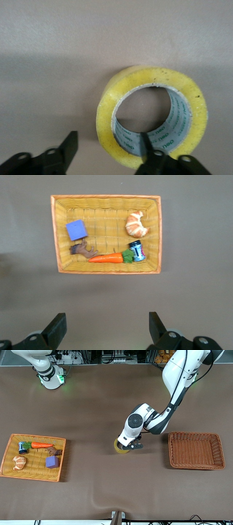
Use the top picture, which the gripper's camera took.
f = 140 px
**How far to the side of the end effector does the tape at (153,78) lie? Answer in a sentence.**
The left/right gap between the gripper fingers and the tape at (153,78) measures 42 mm to the right.

